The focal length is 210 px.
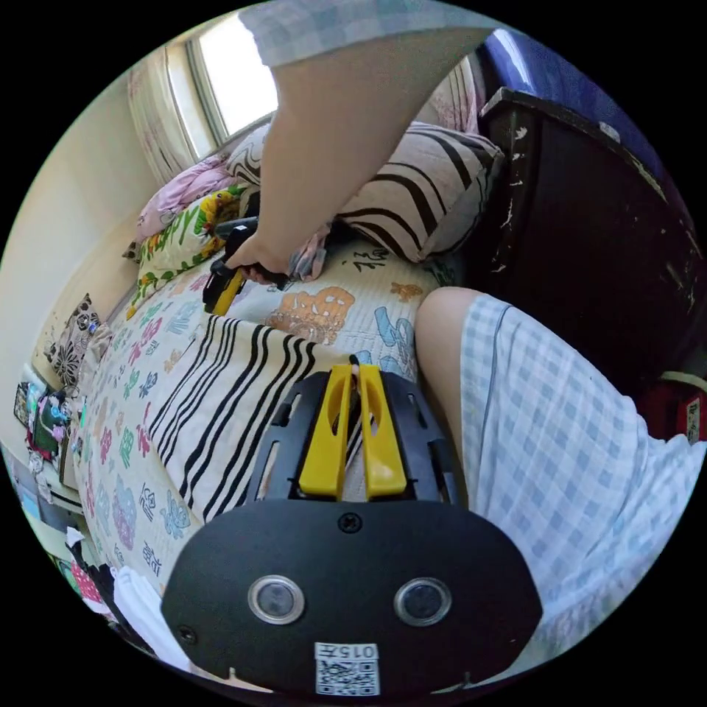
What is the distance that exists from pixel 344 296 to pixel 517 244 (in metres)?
0.33

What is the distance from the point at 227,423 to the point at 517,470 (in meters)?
0.36

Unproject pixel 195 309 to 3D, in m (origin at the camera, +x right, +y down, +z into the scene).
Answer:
(-0.488, -0.156, 0.506)

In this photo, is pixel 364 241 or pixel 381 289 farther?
pixel 364 241

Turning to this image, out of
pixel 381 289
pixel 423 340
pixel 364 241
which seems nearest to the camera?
pixel 423 340

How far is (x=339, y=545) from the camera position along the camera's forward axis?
0.04 meters

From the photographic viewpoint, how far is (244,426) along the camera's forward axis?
26.6 cm

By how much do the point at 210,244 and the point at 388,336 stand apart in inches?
39.09

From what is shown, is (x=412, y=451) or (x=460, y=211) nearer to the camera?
(x=412, y=451)

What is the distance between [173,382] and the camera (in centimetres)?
36.0

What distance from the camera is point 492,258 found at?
314mm

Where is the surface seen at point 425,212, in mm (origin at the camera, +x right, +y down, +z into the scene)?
(113, -241, 274)

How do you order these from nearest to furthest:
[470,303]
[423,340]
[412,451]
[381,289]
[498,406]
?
[412,451]
[498,406]
[470,303]
[423,340]
[381,289]

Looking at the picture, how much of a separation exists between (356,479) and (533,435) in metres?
0.20

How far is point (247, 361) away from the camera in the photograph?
32.4cm

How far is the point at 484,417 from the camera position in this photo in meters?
0.17

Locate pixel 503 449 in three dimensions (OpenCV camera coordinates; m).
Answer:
(0.128, 0.077, 0.142)

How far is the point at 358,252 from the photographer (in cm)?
47.4

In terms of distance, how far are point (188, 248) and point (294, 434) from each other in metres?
1.11

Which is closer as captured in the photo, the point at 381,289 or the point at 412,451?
the point at 412,451

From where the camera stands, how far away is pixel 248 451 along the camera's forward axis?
0.25 m

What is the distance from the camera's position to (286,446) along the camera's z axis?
0.07m

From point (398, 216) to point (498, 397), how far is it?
12.44 inches
